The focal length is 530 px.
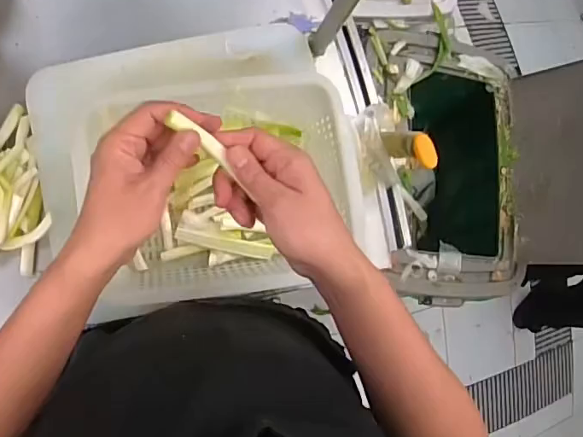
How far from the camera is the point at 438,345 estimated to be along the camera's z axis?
173.1 centimetres

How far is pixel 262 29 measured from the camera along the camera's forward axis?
71.0 cm

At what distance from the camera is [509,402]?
1.939 m

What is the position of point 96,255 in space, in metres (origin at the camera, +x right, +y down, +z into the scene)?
(-0.145, 0.028, 0.372)

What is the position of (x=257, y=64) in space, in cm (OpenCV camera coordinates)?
(-4.0, -21.3, 71.6)

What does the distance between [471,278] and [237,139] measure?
0.715 metres

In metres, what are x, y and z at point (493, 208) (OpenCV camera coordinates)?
(0.430, -0.021, 1.038)

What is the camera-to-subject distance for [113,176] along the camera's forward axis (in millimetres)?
377

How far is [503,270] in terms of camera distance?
3.303ft

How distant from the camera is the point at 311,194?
413mm

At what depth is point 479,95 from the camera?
1.070m

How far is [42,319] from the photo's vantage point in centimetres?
36.6

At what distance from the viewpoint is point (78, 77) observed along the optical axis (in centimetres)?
63.2
